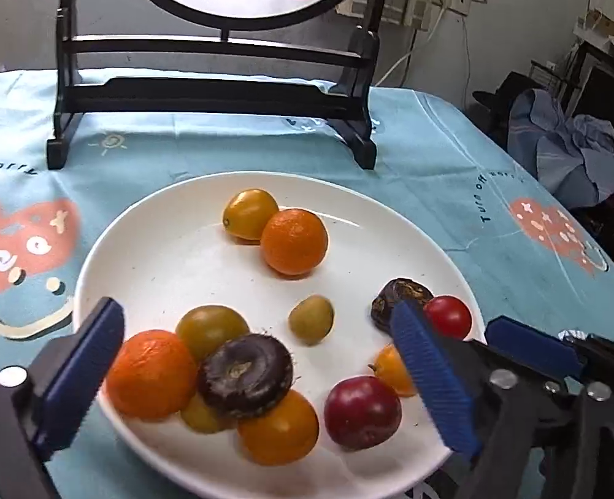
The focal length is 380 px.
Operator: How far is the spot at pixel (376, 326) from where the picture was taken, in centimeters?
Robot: roughly 25.3 centimeters
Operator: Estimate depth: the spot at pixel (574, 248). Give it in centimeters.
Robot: roughly 38.5 centimeters
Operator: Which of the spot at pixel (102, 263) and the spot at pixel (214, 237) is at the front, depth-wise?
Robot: the spot at pixel (102, 263)
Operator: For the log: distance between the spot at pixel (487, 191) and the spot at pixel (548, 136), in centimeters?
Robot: roughly 76.2 centimeters
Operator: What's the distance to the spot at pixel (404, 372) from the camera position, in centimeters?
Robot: roughly 19.9 centimeters
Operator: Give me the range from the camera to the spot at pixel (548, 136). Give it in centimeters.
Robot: roughly 93.8 centimeters
